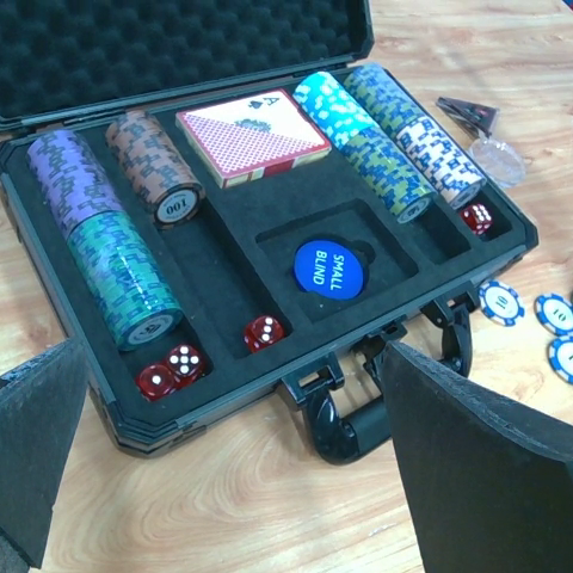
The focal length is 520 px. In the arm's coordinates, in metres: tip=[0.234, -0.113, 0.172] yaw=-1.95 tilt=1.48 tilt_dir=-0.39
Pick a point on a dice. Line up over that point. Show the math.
Dice: at (262, 333)
Going straight down, the gripper lands at: (177, 484)
Offset right in the picture ≈ 0.038 m
Offset up in the picture ≈ 0.072 m
Picture right, in the arm's axes = (cos(yaw), sin(yaw)) = (cos(-1.95), sin(-1.95)) = (-0.370, -0.929)
Picture up, in the arm's axes = (-sin(yaw), cos(yaw)) = (0.929, -0.370)
Move = offset right · picture right + offset up · picture up = 0.038 · (-0.370, -0.929) + 0.072 · (0.929, -0.370) = (0.053, -0.062) m
Goal = tip + move = (0.234, -0.113) + (0.053, -0.062) = (0.287, -0.175) m
Length of the move = √(0.053² + (-0.062)²) = 0.082 m
Lined up before moving (within 0.02 m)? 0.082 ≥ 0.02, so no
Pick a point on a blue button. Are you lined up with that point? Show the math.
Blue button: at (325, 265)
Going straight down, the gripper lands at: (177, 484)
Offset right in the picture ≈ 0.084 m
Offset up in the picture ≈ 0.133 m
Picture right, in the arm's axes = (cos(yaw), sin(yaw)) = (cos(-1.95), sin(-1.95)) = (-0.370, -0.929)
Picture up, in the arm's axes = (-sin(yaw), cos(yaw)) = (0.929, -0.370)
Move = offset right · picture right + offset up · picture up = 0.084 · (-0.370, -0.929) + 0.133 · (0.929, -0.370) = (0.092, -0.127) m
Goal = tip + move = (0.234, -0.113) + (0.092, -0.127) = (0.326, -0.240) m
Length of the move = √(0.092² + (-0.127)²) = 0.157 m
Lined up (within 0.02 m)? 0.157 ≥ 0.02, so no
